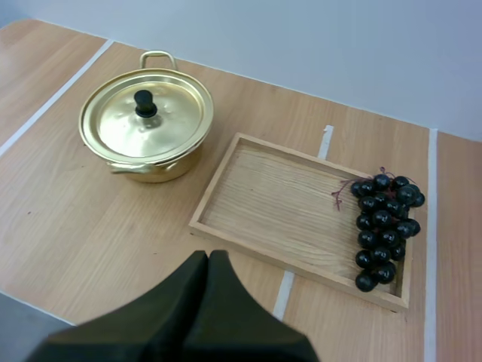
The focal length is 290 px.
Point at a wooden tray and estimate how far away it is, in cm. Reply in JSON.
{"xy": [257, 204], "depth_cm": 38.9}
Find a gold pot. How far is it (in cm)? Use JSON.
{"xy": [121, 162], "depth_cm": 32.9}
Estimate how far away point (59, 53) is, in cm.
54.7
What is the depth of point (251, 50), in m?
0.485
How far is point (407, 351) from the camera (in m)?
0.310
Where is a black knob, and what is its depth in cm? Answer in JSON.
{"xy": [145, 104], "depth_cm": 35.6}
